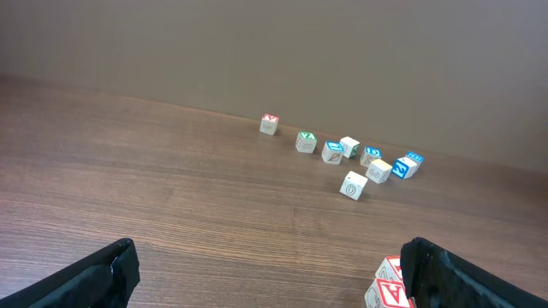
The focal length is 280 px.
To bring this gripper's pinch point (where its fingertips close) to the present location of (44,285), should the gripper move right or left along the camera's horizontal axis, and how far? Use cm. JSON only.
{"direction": "left", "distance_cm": 5.1}

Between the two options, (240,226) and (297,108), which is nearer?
(240,226)

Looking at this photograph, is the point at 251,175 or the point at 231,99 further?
the point at 231,99

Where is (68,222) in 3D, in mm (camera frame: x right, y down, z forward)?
(-218, 72, 292)

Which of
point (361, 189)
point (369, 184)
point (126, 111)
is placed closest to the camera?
point (361, 189)

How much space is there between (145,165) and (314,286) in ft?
0.93

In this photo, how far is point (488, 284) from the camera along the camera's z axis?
0.205 ft

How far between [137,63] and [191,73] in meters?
0.11

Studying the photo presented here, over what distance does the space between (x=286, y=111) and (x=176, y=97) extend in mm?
243

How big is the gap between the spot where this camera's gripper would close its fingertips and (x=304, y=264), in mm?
233

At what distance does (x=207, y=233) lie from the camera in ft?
1.04

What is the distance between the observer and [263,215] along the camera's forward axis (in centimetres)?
36.5

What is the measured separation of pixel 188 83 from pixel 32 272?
1.431ft

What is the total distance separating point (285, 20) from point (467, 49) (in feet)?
1.22

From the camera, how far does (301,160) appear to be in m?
0.51

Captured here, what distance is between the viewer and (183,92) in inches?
23.77

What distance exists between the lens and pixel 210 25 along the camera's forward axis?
0.53 meters

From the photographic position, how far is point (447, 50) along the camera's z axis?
556 mm

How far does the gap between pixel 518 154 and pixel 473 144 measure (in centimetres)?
12.6

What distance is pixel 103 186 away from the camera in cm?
35.0

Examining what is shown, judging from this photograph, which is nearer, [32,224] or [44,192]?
[32,224]

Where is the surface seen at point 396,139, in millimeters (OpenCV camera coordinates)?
(292, -36, 662)

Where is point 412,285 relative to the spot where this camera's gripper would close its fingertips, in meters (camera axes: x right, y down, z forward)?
(0.047, 0.010, -0.003)

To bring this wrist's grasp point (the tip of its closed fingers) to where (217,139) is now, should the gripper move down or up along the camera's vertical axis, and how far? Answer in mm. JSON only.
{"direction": "up", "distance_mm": 61}

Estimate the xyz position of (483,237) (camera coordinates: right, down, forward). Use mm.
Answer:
(319, 127, 421)

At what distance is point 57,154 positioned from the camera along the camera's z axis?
386mm

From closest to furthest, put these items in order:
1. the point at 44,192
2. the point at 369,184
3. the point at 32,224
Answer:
the point at 32,224 → the point at 44,192 → the point at 369,184
